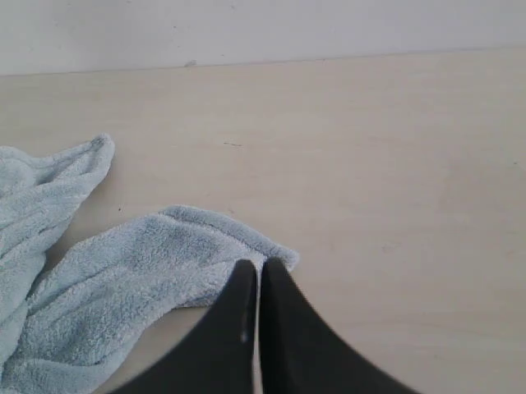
Are my fingertips within 400 millimeters of the towel at 186,258?
Yep.
